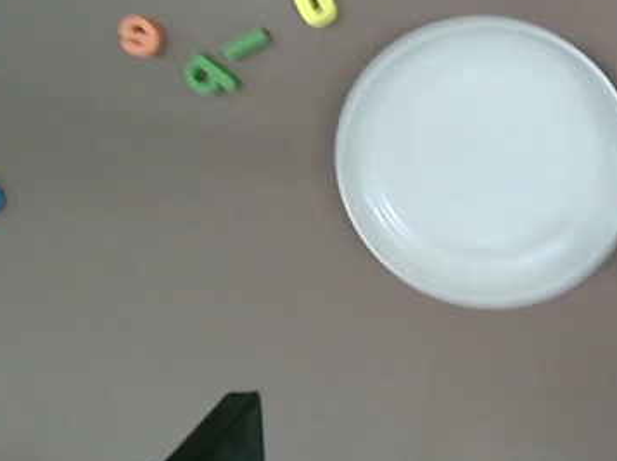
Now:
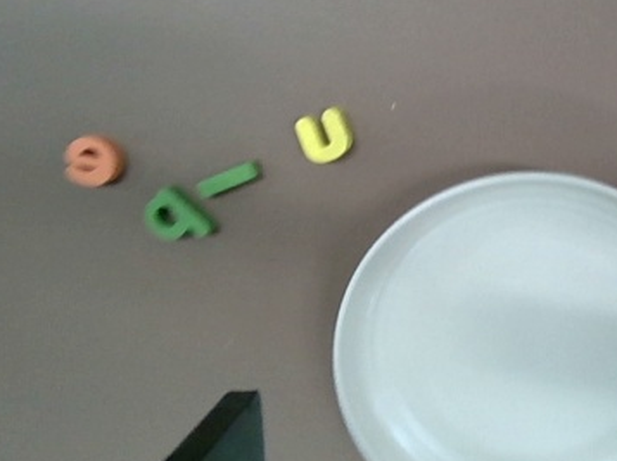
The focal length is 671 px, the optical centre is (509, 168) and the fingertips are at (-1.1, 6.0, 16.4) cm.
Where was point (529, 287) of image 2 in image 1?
[481, 114]
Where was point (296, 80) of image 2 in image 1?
out of view
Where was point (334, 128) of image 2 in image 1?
out of view
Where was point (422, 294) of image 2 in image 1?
[399, 123]
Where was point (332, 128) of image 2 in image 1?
out of view
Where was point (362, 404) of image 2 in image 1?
[360, 208]
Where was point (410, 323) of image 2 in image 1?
[391, 146]
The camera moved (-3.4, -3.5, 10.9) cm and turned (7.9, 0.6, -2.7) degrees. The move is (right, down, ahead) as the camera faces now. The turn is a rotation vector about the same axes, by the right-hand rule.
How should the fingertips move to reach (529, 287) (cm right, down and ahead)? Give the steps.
Same point in image 1: (481, 114)
Lens distortion: small
With the camera's turn undone = (481, 114) rotated by (-7.9, -0.6, 2.7) degrees = (474, 205)
Parallax in y = 205 − 287 = -82 px
Pixels from centre = 205 − 168 = 37 px
Depth = (focal length × move down − pixels from centre × move ahead) / parallax = (671 × (-3.5) − 37 × 10.9) / (-82) = (-2348.5 − 403.3) / (-82) = -2751.8 / (-82) = 33.6 cm
Right of the camera = (x − centre x) × depth / focal length = (529 − 509) × 33.6 / 671 = 1.0 cm
Down from the camera = (y − centre y) × depth / focal length = (287 − 168) × 33.6 / 671 = 6.0 cm
Offset = (right, down, depth) − fingertips = (1.0, 6.0, 33.6) − (-1.1, 6.0, 16.4) = (2.1, 0.0, 17.2) cm
Between the fingers? no
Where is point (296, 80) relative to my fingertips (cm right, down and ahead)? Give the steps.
Same point in image 1: out of view, so can't triangulate
Estimated depth ≈ 33.4 cm
Right of the camera = (x − centre x) × depth / focal length = (296 − 509) × 33.4 / 671 = -10.6 cm
Down from the camera = (y − centre y) × depth / focal length = (80 − 168) × 33.4 / 671 = -4.4 cm
Offset = (right, down, depth) − fingertips = (-10.6, -4.4, 33.4) − (-1.1, 6.0, 16.4) = (-9.5, -10.4, 17.0) cm
Between the fingers? no
